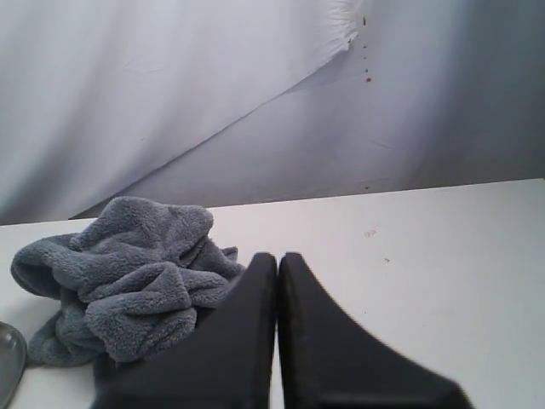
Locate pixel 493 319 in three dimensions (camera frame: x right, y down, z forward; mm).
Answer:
(213, 128, 406)

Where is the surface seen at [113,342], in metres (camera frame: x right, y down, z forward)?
(-0.138, 0.136, 0.369)

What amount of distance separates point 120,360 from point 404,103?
708mm

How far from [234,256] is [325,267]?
12.6 cm

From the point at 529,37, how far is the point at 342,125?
371 millimetres

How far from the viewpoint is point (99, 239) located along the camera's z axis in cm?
47.9

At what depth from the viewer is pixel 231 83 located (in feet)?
2.834

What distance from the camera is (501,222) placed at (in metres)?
0.559

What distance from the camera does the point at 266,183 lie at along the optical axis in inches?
39.28

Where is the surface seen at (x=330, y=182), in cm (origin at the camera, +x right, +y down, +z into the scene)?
(13.9, -0.7, 98.5)

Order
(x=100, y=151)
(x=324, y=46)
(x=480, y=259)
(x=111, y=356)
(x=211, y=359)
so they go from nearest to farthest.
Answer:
(x=211, y=359), (x=111, y=356), (x=480, y=259), (x=324, y=46), (x=100, y=151)

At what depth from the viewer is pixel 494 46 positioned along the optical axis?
786mm

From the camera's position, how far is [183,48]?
0.833m

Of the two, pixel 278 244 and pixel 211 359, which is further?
pixel 278 244

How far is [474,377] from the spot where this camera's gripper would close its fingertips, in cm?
30.8

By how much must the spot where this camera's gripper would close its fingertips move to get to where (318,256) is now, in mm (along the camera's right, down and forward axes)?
(59, 59, 424)

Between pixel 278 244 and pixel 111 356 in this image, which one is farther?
pixel 278 244

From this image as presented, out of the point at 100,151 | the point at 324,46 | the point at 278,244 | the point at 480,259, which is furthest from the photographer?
the point at 100,151

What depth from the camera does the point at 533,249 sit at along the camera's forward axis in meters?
0.498

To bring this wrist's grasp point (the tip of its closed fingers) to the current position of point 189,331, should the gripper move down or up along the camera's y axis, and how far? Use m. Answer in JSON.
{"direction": "down", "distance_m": 0.104}

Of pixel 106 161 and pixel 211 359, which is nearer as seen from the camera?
pixel 211 359

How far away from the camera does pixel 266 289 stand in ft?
0.305

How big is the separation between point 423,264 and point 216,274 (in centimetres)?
24.3

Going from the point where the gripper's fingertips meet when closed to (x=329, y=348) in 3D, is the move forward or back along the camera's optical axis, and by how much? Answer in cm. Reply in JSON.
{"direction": "back", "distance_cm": 5.2}

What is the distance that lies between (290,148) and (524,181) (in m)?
0.458

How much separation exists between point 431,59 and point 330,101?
0.205 m

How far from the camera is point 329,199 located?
0.695 m
